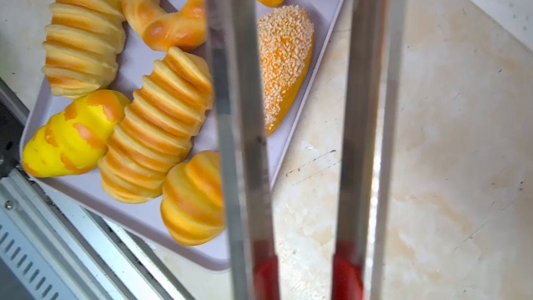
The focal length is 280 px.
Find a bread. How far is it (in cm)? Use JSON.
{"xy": [150, 141], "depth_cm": 25.1}
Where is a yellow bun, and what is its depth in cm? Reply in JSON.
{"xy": [286, 26], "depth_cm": 22.8}
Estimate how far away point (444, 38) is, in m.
0.255
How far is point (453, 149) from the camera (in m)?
0.255
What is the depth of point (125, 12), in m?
0.270
